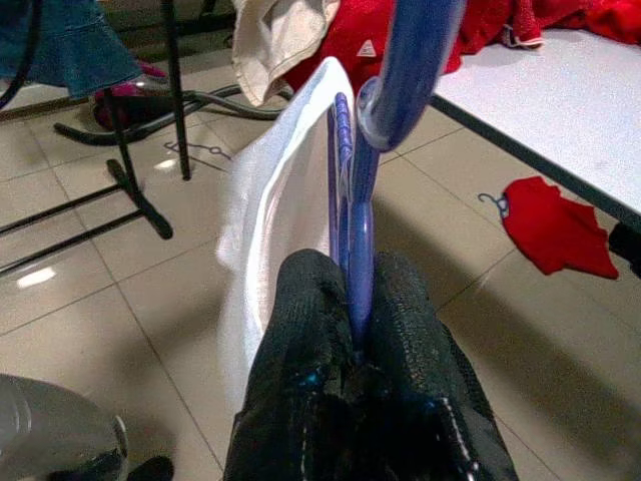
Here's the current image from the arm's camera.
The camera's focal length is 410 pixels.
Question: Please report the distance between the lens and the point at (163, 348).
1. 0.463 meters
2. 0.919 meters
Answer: 2. 0.919 meters

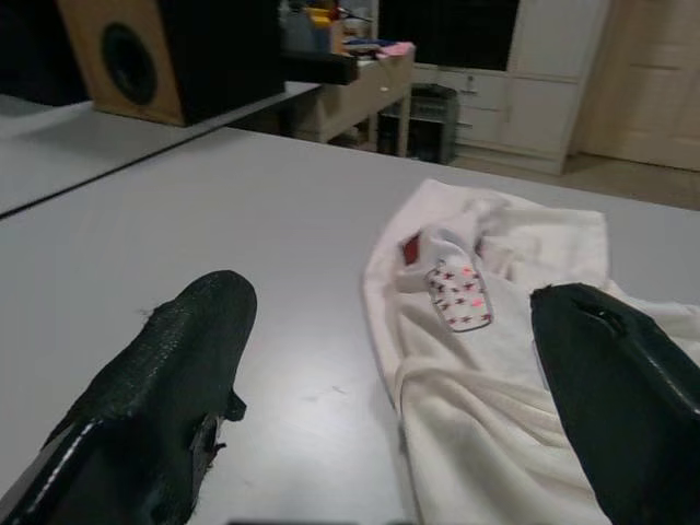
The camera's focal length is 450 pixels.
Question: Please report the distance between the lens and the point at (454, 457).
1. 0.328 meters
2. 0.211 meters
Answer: 2. 0.211 meters

